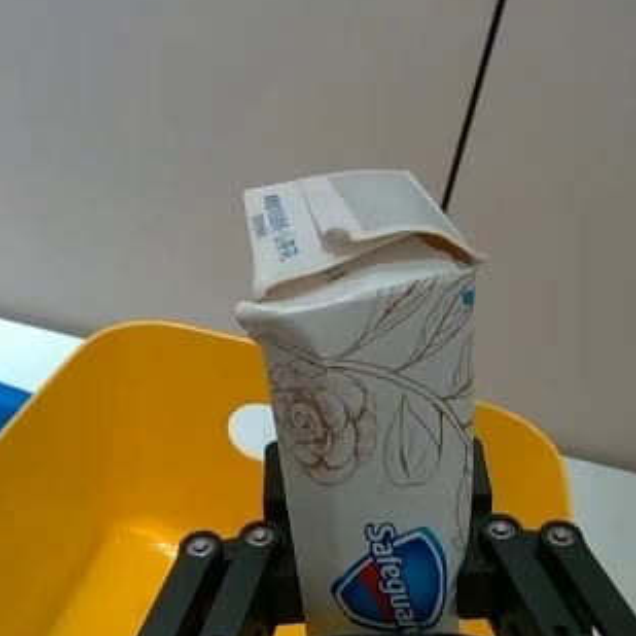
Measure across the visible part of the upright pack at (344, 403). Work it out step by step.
Actual size: about 3.3 cm
Edges: (272, 402), (471, 407)
Size in the image = sqrt((471 - 272)^2 + (407 - 402)^2) = 199 px
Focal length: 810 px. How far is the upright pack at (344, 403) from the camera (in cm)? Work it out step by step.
Depth = focal length * actual size / size in the image = 810 * 3.3 / 199 = 13.4 cm
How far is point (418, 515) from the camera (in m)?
0.139
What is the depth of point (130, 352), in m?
0.350
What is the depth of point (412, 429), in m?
0.131
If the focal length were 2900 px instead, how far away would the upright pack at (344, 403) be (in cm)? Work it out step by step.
Depth = focal length * actual size / size in the image = 2900 * 3.3 / 199 = 48.1 cm
